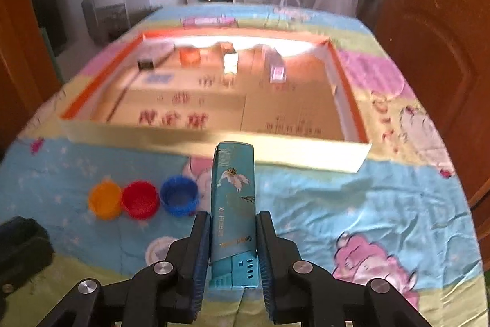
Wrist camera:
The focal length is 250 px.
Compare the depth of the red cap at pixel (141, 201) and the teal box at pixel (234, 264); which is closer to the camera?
the teal box
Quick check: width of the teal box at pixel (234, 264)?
about 0.8 in
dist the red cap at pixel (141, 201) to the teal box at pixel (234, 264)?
about 4.3 in
